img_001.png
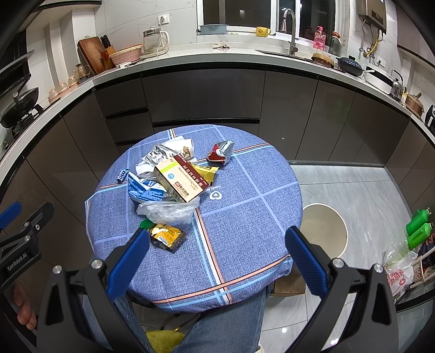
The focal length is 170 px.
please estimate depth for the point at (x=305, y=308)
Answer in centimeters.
59.5 cm
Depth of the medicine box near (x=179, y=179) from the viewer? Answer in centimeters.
34.7 cm
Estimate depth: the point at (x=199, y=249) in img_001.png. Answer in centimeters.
30.4 cm
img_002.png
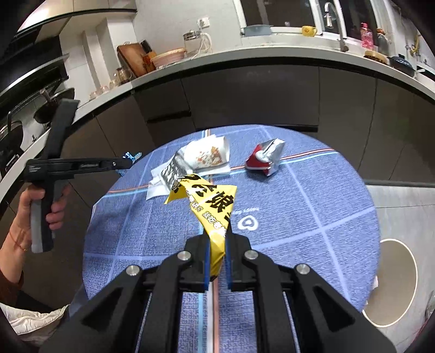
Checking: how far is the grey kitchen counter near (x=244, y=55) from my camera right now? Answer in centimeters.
59.0 cm
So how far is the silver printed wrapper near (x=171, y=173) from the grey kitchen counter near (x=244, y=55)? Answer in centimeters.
63.9 cm
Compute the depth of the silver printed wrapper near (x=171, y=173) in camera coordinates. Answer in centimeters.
33.0 cm
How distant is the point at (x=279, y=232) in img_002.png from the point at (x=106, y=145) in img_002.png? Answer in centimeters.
90.1 cm
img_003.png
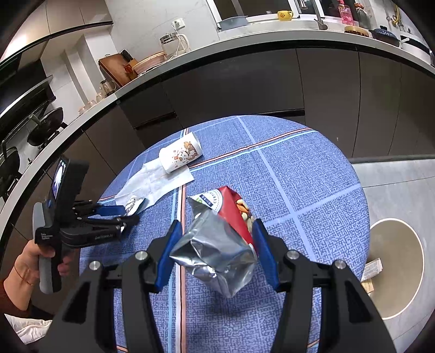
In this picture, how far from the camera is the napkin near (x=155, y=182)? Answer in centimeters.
33.0 cm
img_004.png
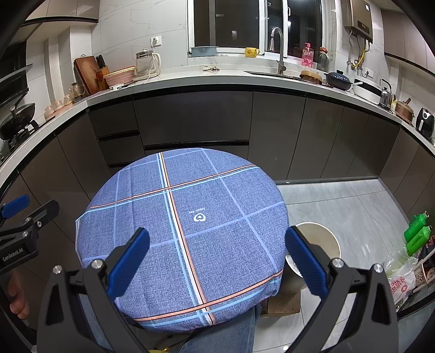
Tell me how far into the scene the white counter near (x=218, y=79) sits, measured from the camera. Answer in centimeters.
76.2 cm
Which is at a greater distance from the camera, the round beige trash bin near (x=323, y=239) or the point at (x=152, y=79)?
The point at (x=152, y=79)
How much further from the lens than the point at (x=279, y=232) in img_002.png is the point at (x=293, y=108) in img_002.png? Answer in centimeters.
49.8 cm
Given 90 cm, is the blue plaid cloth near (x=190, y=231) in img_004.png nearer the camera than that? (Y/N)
Y
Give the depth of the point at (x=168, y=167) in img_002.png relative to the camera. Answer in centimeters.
34.9 cm
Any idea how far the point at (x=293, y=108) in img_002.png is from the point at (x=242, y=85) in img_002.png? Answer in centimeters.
27.5 cm
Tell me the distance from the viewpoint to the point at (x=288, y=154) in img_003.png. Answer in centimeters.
26.9 cm
